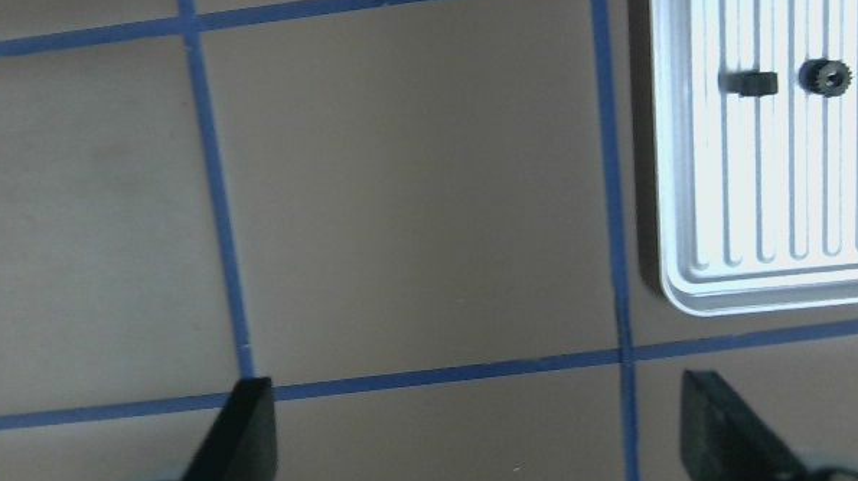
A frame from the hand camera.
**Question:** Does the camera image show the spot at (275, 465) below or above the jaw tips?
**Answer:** The spot at (275, 465) appears below the jaw tips in the camera image.

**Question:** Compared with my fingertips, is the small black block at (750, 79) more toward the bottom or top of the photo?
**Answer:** The small black block at (750, 79) is closer to the top edge than the fingertips.

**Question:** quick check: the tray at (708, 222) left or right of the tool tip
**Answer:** It's right for the tray at (708, 222).

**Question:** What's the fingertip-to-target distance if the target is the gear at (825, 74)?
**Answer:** Around 32.8 cm to the gear at (825, 74).

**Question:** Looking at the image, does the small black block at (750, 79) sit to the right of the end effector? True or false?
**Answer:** True

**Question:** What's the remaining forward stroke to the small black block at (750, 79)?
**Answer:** Still 23.4 cm.

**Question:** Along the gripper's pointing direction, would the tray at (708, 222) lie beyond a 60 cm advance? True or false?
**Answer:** False

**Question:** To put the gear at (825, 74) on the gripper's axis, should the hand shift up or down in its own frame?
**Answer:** Shift up.

